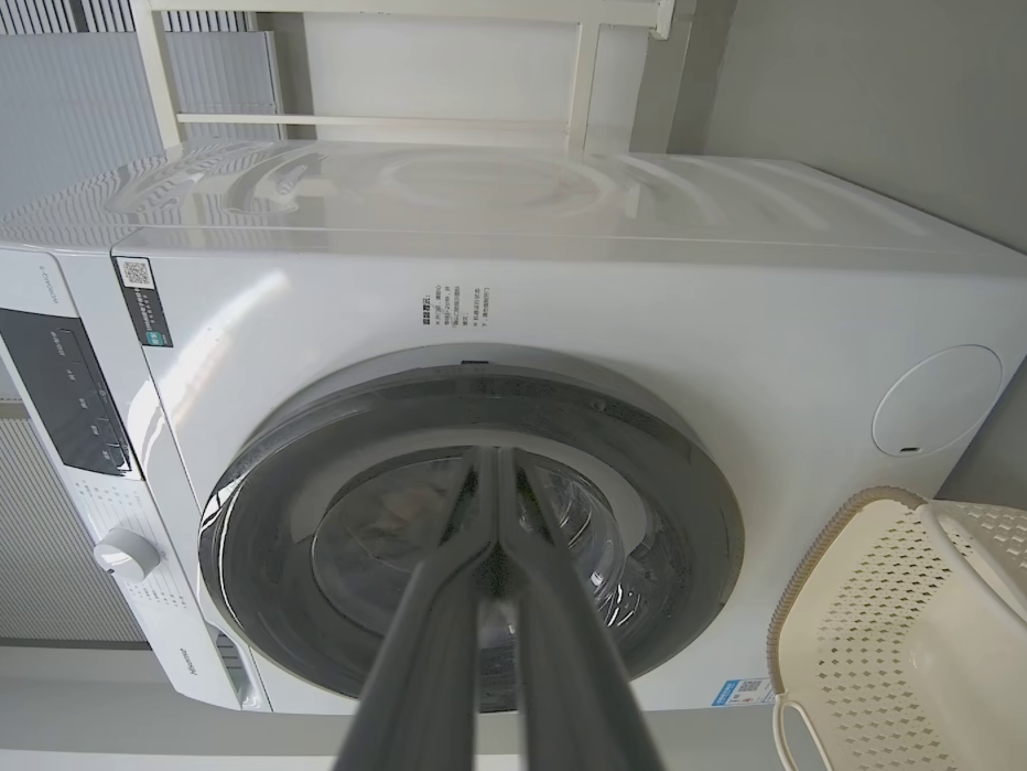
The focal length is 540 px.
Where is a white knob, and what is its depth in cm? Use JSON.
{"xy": [126, 557], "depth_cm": 47.1}
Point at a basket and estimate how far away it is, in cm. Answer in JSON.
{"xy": [973, 651], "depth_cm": 44.7}
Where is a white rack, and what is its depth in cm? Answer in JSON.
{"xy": [586, 11], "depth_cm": 87.0}
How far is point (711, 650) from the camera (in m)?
0.57
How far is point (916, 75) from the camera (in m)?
0.51
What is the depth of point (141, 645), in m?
1.40
